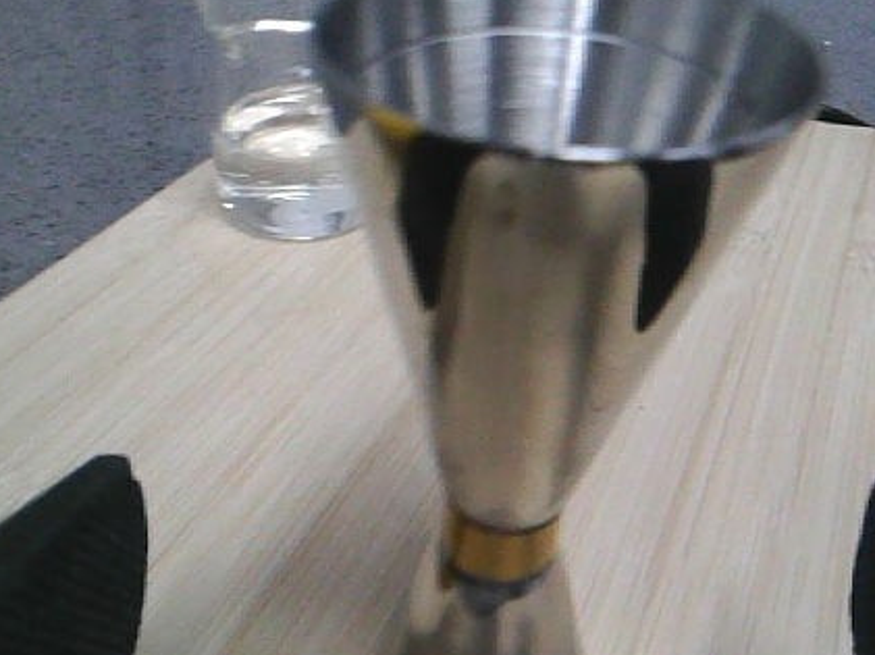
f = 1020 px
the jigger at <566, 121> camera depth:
12.0cm
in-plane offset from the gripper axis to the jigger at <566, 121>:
0.7cm to the right and 4.3cm up
